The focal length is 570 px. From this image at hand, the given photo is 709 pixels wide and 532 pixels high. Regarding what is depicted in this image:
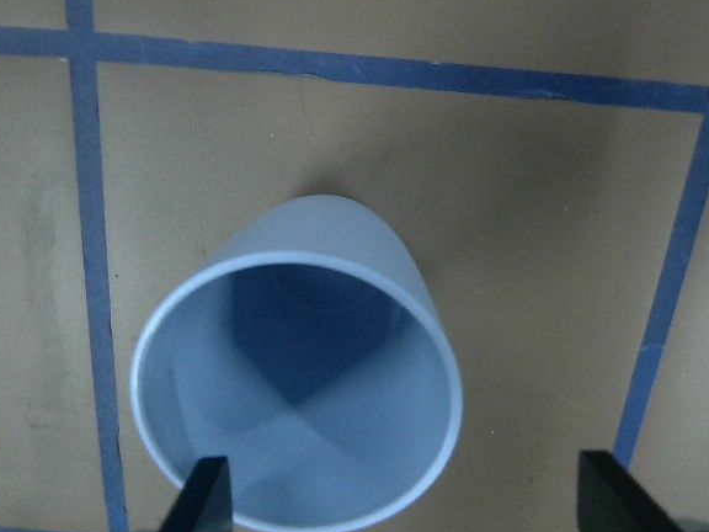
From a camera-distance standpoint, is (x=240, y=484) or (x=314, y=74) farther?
(x=314, y=74)

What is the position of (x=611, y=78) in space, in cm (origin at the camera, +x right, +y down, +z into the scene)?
(9.2, -6.7, 20.1)

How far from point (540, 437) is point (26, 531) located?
0.256 metres

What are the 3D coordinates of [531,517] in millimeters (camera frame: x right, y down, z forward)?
(85, 121, 273)

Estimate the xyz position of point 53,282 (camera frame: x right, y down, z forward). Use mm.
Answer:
(-125, 7, 238)

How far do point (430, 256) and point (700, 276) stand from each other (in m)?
0.110

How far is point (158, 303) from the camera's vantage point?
0.240m

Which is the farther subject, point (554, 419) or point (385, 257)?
point (554, 419)

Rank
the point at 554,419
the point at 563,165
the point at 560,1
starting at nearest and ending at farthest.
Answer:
the point at 560,1, the point at 563,165, the point at 554,419

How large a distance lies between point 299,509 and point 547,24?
6.89 inches

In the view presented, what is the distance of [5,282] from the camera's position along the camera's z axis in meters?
0.239

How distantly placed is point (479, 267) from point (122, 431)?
0.582 ft

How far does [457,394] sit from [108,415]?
7.60 inches

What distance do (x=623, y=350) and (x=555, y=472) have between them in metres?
0.067

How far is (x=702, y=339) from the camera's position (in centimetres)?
23.7

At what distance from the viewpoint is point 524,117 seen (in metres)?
0.207

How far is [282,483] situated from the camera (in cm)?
15.7

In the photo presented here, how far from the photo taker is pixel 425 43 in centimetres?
20.0

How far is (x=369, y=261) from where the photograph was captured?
0.413ft

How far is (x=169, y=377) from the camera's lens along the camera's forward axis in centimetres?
14.8

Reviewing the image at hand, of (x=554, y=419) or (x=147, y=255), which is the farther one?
(x=554, y=419)

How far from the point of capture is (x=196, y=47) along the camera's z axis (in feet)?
0.665

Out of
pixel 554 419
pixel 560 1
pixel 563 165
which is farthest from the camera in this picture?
pixel 554 419
